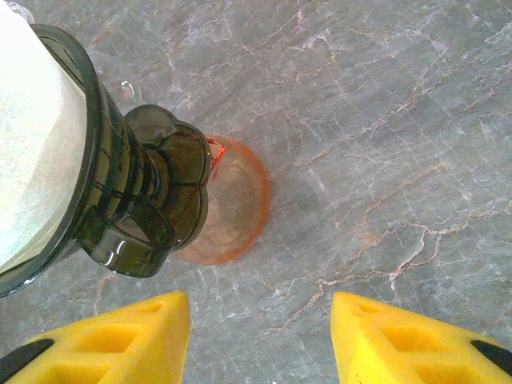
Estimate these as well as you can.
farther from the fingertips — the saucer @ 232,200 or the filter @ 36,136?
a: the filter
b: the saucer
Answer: b
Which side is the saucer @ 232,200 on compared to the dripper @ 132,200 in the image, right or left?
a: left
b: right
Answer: b
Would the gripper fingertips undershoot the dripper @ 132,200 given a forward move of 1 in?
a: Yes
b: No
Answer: a
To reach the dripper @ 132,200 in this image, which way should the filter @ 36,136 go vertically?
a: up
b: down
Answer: b
